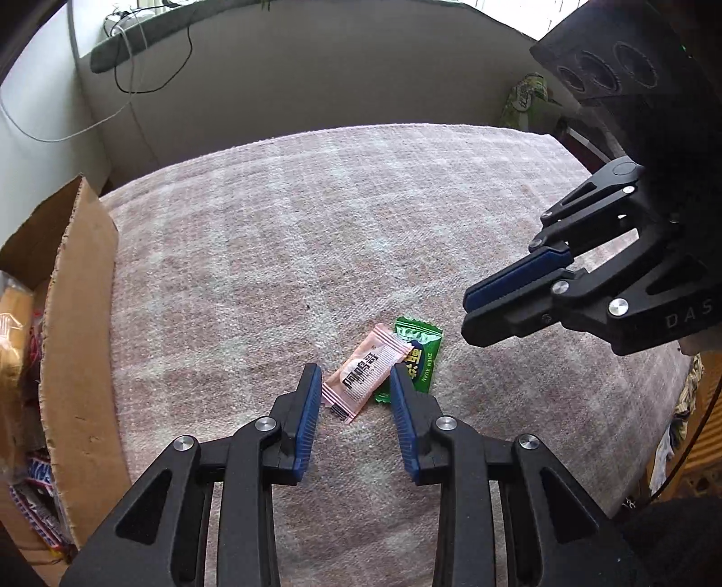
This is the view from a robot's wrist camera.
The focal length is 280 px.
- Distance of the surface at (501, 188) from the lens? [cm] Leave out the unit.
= 21.0
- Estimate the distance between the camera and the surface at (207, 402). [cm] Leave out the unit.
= 11.3
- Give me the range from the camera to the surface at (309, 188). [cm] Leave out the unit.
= 18.8
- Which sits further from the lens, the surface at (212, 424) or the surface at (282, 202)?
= surface at (282, 202)
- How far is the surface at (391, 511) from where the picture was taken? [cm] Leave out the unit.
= 9.4
